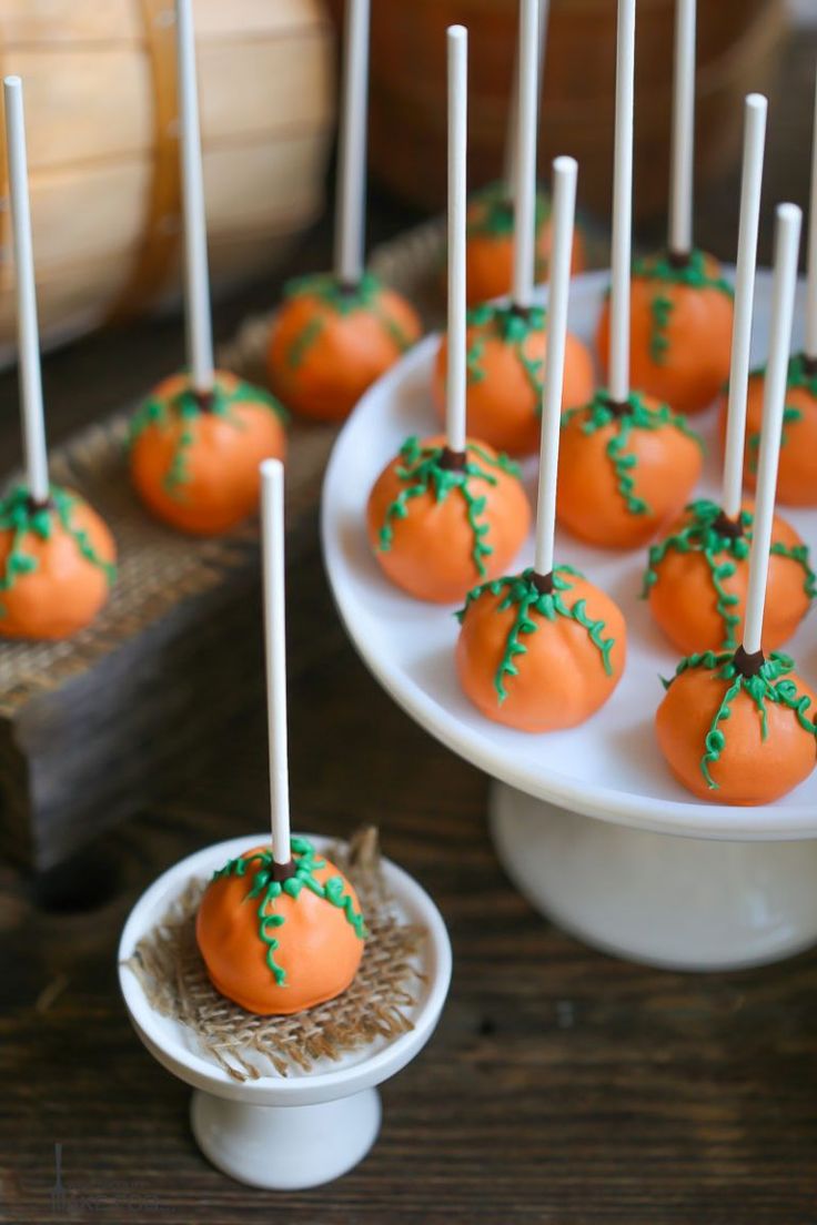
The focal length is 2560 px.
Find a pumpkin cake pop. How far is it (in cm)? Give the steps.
Pixel: (454, 472)
Endpoints: (445, 599), (460, 26)
Span in the image = sqrt((460 - 445)**2 + (599 - 26)**2) = 573 px
True span ~ 15.0 cm
Depth = focal length * true span / span in the image = 2560 * 15.0 / 573 = 67.0 cm
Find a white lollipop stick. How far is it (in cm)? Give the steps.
Pixel: (773, 418)
Endpoints: (750, 653), (792, 204)
Span in the image = sqrt((792 - 750)**2 + (653 - 204)**2) = 451 px
True span ~ 10.2 cm
Depth = focal length * true span / span in the image = 2560 * 10.2 / 451 = 57.9 cm
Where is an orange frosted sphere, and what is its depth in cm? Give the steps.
Pixel: (280, 932)
Endpoints: (197, 923), (363, 940)
Span in the image = sqrt((363 - 197)**2 + (940 - 923)**2) = 167 px
True span ~ 4.0 cm
Depth = focal length * true span / span in the image = 2560 * 4.0 / 167 = 61.3 cm
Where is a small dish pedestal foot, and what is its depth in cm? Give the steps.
Pixel: (285, 1140)
Endpoints: (198, 1140), (376, 1137)
Span in the image = sqrt((376 - 198)**2 + (1140 - 1137)**2) = 178 px
True span ~ 4.5 cm
Depth = focal length * true span / span in the image = 2560 * 4.5 / 178 = 64.7 cm
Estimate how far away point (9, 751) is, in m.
0.687
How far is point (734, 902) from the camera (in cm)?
70.4
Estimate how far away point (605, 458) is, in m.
0.688
